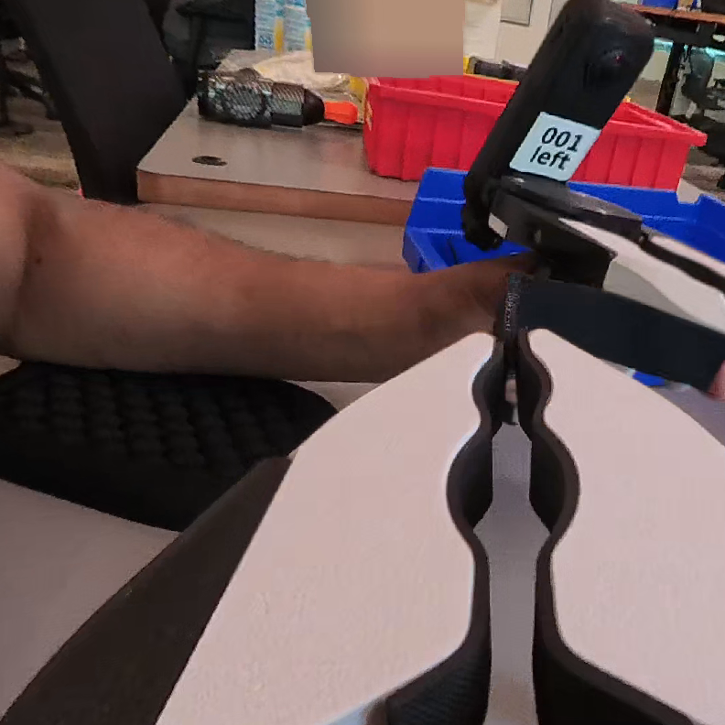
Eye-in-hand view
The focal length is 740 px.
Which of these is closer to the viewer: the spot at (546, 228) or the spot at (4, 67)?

The spot at (546, 228)

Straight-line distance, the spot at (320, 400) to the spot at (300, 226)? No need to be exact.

39 cm

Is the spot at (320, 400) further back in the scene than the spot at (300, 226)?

Nope

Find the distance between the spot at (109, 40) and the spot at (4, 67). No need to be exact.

365 cm

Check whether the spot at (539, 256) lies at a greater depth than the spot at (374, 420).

Yep

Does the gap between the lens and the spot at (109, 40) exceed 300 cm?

Nope

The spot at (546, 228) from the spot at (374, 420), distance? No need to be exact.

19 cm

